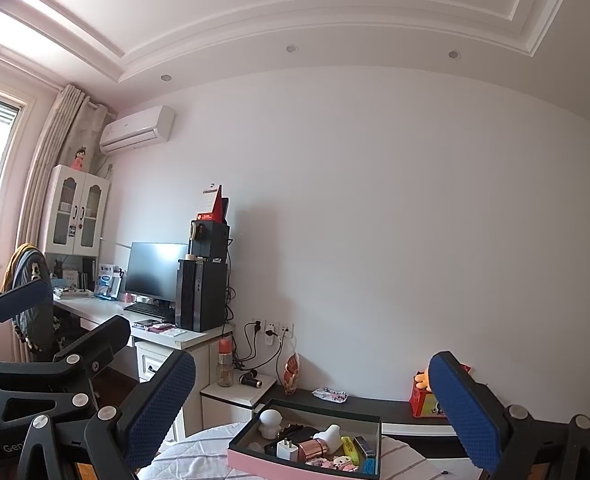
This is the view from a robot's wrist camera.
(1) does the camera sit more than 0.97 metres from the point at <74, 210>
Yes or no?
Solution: yes
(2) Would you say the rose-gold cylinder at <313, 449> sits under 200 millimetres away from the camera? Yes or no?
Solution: no
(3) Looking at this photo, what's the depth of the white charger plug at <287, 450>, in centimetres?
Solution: roughly 40.5 centimetres
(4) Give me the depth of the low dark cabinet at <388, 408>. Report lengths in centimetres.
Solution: roughly 121.4 centimetres
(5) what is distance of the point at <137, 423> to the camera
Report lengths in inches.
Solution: roughly 2.4 inches
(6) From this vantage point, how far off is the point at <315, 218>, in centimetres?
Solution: roughly 161.2 centimetres
